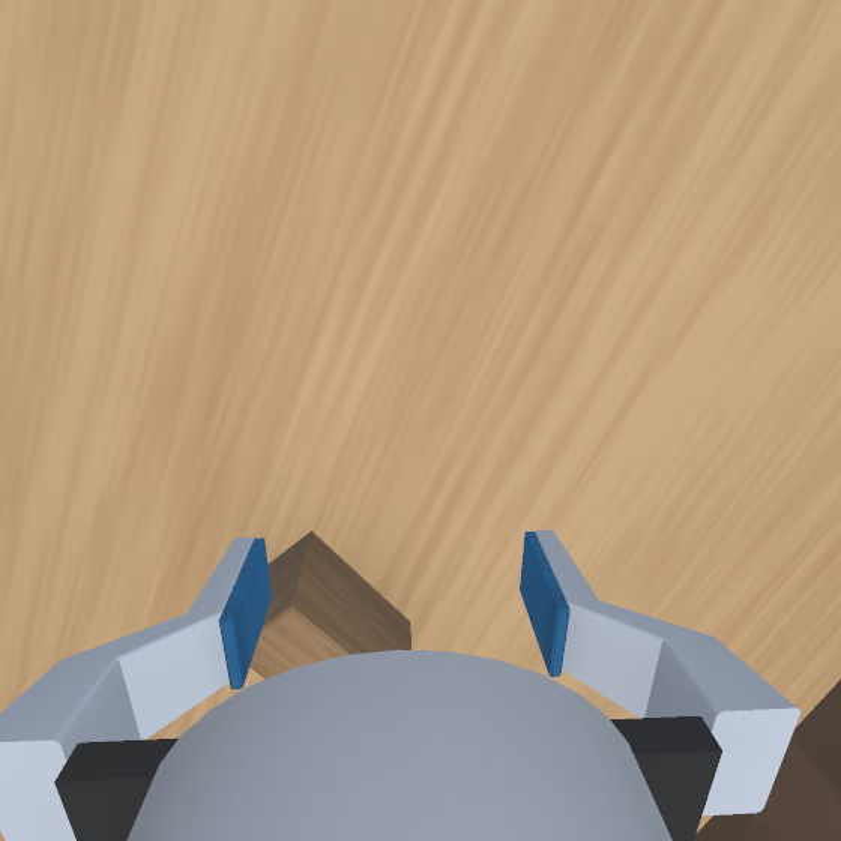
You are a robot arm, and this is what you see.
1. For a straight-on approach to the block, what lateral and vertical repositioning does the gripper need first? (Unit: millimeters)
left by 22, then down by 31
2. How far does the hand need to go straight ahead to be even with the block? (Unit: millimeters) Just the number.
19
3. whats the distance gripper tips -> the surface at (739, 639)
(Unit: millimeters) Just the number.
164
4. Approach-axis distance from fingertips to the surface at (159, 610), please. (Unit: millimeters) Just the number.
50
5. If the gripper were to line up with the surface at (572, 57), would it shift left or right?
right
